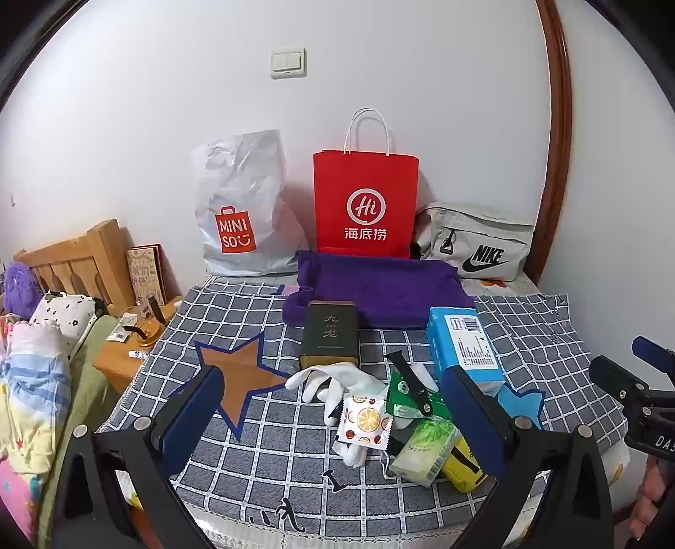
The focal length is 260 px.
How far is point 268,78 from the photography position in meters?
0.469

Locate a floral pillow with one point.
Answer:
[63, 313]

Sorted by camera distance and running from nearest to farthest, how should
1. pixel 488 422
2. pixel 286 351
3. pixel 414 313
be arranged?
1. pixel 488 422
2. pixel 286 351
3. pixel 414 313

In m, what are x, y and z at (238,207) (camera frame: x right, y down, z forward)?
(-0.186, -0.168, 0.468)

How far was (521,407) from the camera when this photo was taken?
0.954 feet

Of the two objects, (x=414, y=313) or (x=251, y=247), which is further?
(x=251, y=247)

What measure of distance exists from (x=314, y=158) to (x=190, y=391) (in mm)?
527

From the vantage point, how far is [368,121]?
0.537 meters

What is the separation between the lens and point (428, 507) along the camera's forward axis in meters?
0.204

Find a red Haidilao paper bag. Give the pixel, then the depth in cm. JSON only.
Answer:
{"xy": [365, 203], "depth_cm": 54.3}

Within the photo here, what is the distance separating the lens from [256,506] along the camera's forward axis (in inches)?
7.92

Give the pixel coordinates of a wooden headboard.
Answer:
(80, 258)

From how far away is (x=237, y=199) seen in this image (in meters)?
0.460

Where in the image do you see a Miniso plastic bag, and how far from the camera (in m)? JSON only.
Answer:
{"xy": [245, 207], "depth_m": 0.468}

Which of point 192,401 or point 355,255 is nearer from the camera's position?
point 192,401

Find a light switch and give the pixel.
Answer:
(288,63)

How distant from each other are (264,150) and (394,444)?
520 millimetres

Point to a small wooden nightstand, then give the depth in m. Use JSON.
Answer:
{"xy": [122, 359], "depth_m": 0.557}

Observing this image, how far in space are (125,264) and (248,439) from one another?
83.4 centimetres

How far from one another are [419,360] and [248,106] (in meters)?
0.698

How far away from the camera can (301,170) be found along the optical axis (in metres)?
0.614

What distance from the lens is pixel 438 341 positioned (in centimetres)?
36.5

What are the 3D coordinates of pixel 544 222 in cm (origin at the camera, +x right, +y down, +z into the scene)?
(68.6, -23.1, 61.0)
